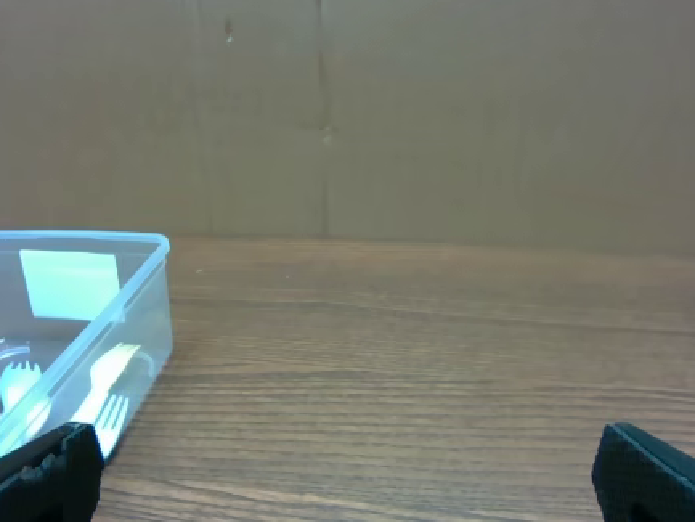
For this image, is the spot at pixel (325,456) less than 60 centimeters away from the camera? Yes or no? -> Yes.
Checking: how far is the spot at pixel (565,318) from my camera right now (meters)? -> 0.48 meters.
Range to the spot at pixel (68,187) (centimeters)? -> 66 centimeters.
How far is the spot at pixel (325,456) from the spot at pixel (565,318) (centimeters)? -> 27 centimeters.
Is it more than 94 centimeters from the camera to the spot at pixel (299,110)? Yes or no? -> No.
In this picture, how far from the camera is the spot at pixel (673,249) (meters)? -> 0.60 meters.
